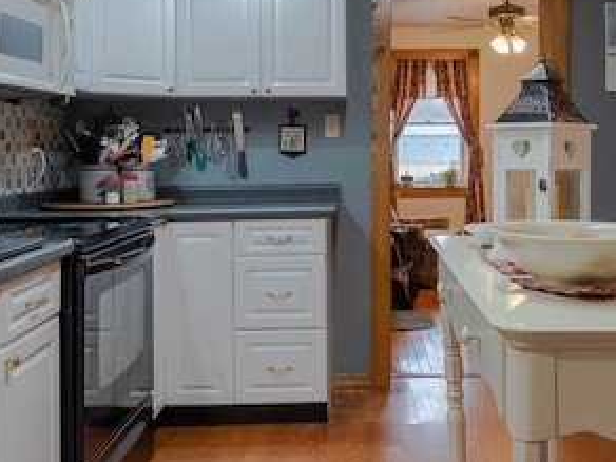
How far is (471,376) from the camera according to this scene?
144 inches

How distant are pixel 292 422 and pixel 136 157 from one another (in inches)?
53.5

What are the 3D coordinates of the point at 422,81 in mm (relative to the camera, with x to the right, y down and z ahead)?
(1116, -1452, 6901)

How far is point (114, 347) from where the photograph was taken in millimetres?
2472

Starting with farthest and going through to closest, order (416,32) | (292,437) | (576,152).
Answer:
(416,32), (292,437), (576,152)

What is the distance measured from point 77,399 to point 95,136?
1.63 meters

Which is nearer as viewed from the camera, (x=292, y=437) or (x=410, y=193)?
(x=292, y=437)

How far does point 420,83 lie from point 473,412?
432cm

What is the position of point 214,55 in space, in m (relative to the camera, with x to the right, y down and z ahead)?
(-0.42, -0.79, 3.30)

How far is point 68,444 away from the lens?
86.2 inches

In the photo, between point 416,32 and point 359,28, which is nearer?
point 359,28

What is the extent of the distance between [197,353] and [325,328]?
21.2 inches

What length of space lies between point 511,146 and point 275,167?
1815 mm

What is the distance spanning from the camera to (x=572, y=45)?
11.1 ft

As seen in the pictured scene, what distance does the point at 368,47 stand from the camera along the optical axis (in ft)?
11.4

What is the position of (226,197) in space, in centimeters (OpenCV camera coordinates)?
(-38, -17, 359)

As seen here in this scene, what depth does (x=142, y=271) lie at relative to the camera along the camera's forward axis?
2731mm

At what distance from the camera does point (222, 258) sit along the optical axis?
3124 mm

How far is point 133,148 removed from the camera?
11.2 ft

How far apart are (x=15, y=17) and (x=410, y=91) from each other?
16.4 ft

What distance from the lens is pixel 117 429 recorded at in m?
2.49

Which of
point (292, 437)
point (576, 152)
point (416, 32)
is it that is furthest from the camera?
point (416, 32)
